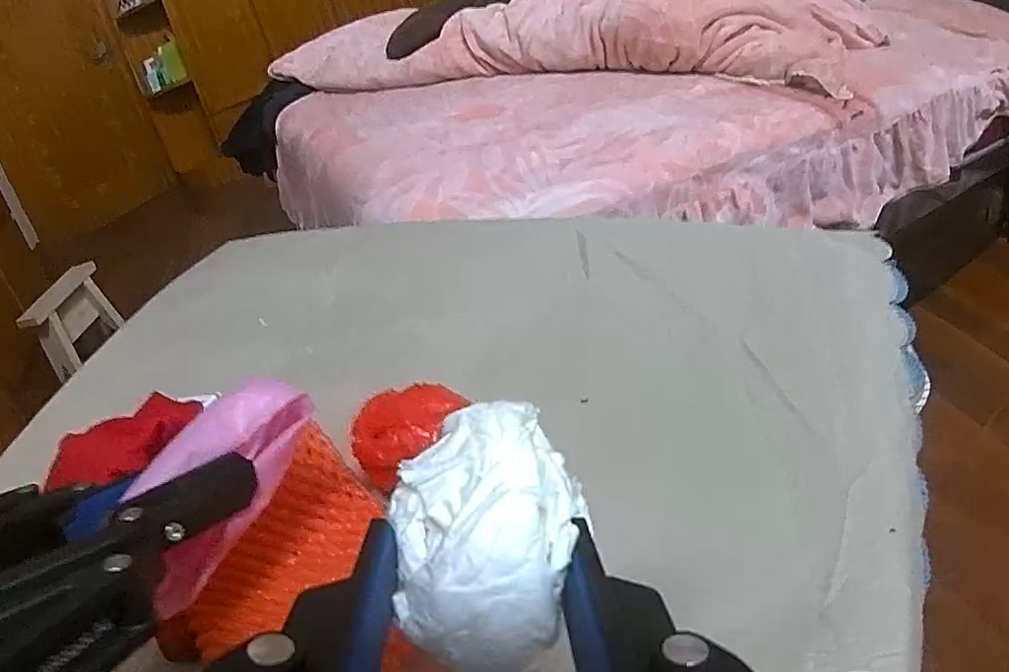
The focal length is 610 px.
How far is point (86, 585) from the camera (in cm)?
10.3
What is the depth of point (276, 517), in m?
0.231
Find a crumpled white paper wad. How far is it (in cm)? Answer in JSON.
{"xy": [486, 533], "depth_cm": 10.5}
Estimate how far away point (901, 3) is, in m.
1.152
